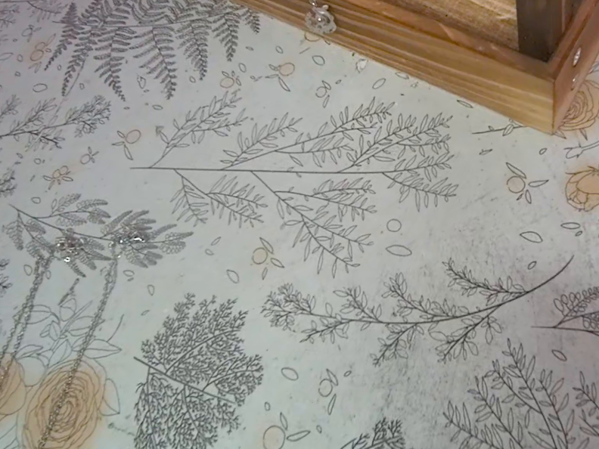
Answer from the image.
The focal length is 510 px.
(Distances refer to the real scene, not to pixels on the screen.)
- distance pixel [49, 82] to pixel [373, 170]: 21.5 cm.
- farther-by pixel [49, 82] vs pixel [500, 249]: 15.4 cm.
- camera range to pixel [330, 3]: 24.1 cm.
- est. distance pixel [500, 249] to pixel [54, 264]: 21.5 cm.
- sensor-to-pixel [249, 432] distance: 21.3 cm.
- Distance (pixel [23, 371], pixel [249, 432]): 11.6 cm.
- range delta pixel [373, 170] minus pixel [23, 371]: -3.8 cm.
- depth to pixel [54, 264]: 28.9 cm.
